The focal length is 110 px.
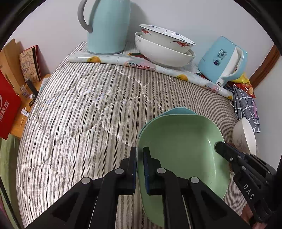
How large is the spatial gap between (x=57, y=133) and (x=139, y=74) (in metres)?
0.226

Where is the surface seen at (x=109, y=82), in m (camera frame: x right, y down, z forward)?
(-0.065, -0.087, 0.221)

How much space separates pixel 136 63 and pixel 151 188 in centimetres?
26.9

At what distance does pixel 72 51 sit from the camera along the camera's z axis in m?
0.255

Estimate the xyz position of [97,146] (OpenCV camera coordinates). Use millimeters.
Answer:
(-65, 37, 159)

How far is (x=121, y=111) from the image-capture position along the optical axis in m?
0.196

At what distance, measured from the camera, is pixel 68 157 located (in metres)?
0.139

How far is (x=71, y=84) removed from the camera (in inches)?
7.87

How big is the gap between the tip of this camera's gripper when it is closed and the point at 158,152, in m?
0.028

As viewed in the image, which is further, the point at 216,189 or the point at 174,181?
the point at 216,189

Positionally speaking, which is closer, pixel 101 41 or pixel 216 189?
pixel 216 189

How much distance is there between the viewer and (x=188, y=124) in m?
0.148

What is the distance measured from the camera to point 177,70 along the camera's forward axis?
0.272 meters

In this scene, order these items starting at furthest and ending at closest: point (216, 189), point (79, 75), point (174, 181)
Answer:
point (79, 75)
point (216, 189)
point (174, 181)

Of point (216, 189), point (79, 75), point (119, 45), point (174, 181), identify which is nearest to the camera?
point (174, 181)

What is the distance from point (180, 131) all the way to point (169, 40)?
0.219m

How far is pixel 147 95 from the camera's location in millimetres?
227

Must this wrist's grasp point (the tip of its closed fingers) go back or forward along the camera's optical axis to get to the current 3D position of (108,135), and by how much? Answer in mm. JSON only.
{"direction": "forward", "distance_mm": 41}

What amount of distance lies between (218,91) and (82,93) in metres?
0.413

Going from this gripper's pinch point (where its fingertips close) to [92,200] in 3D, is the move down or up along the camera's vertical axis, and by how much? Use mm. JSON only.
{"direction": "down", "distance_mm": 20}

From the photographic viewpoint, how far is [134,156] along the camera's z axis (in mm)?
101

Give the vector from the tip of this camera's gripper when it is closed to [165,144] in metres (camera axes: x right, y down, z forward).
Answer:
(0.037, -0.004, 0.014)

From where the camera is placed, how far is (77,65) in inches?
8.98

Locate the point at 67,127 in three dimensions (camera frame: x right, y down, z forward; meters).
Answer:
(-0.125, 0.009, 0.158)

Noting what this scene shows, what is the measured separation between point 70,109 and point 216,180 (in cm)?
28.5

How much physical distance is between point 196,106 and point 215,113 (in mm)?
81

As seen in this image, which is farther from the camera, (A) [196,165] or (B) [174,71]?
(B) [174,71]
